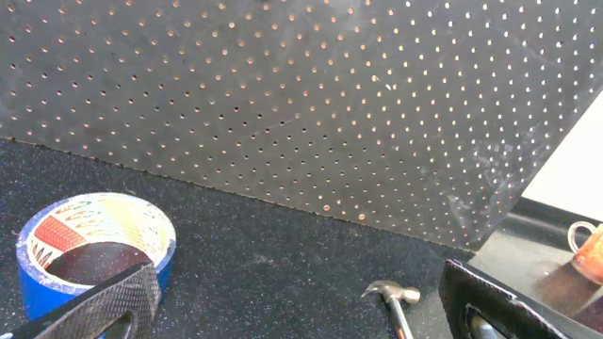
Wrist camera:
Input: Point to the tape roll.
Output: (94, 247)
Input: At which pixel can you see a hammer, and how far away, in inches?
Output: (391, 297), 12.0 inches
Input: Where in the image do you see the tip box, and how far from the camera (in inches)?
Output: Can't see any tip box
